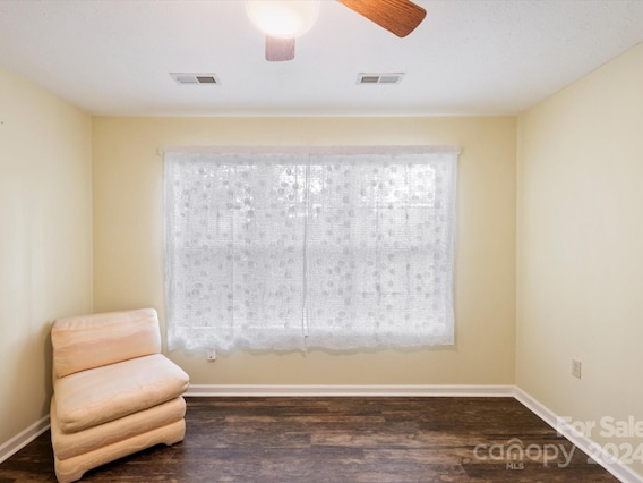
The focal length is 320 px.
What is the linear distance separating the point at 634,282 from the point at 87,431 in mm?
3249

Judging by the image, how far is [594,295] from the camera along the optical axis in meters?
2.14

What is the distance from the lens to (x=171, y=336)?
2806 mm

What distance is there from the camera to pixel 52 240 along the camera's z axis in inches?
95.2

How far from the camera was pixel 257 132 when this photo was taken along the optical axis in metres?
2.84

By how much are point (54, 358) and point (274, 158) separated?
7.18ft

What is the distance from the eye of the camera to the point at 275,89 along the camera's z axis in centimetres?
234

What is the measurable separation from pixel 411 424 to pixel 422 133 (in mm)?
2371

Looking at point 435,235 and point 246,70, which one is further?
point 435,235

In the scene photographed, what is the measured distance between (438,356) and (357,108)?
7.43 ft

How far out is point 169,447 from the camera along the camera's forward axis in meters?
2.15

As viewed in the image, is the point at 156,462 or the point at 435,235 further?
the point at 435,235

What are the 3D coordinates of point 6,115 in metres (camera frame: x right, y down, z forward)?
(-2.04, -0.82, 2.02)

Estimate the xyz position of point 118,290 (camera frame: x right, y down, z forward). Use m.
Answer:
(-1.82, 0.44, 2.82)

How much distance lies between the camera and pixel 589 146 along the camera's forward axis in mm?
2176

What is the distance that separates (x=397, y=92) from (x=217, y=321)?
2.37 metres

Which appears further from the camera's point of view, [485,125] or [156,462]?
[485,125]

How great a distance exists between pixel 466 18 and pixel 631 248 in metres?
1.57

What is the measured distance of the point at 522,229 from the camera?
112 inches

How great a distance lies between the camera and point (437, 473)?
1963mm

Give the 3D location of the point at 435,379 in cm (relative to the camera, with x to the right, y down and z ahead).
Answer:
(101, 122, 291)
